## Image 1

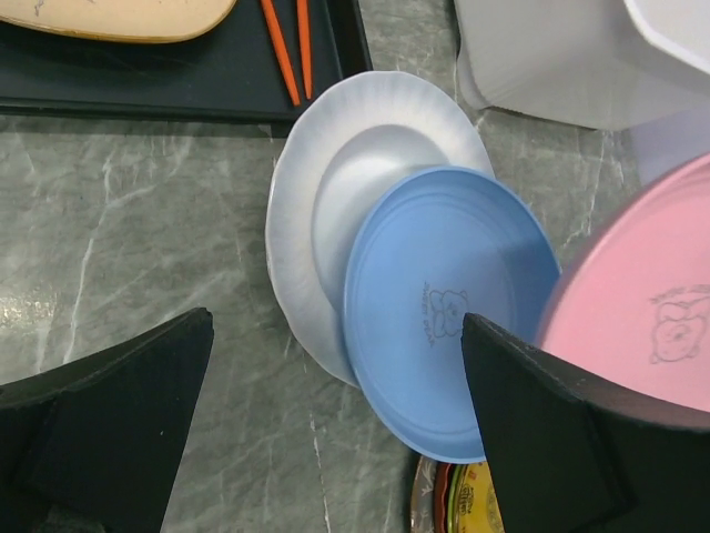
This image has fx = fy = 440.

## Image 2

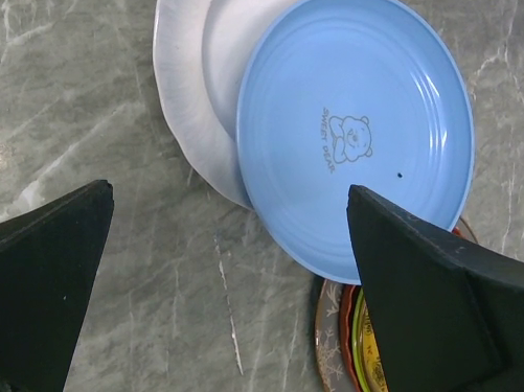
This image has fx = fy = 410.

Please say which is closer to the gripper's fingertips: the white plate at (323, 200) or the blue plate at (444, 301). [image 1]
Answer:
The white plate.
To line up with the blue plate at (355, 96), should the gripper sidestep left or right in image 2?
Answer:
Right.
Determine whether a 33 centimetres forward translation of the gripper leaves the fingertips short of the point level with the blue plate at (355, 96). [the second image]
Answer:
No.
